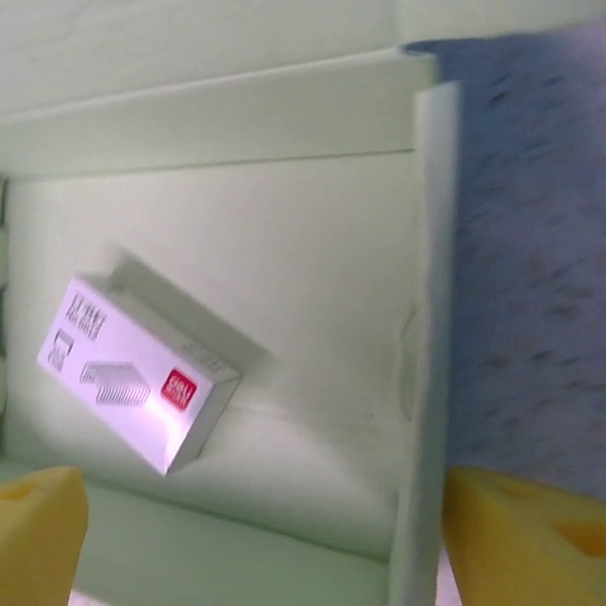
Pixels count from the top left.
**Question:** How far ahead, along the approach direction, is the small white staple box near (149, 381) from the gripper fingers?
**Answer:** That'd be 3.9 centimetres.

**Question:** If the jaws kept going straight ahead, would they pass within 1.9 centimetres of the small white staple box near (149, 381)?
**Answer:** No.

